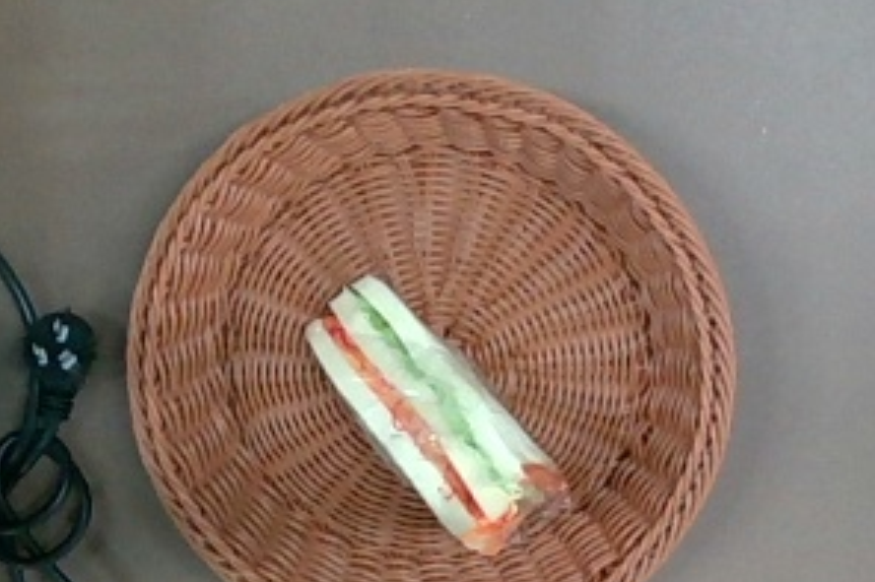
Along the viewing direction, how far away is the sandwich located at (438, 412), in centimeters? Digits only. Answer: 51.9
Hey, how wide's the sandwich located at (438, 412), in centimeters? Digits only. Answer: 5.4
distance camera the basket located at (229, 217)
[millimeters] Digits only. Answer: 554
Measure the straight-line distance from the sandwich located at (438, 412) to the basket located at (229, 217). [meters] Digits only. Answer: 0.144
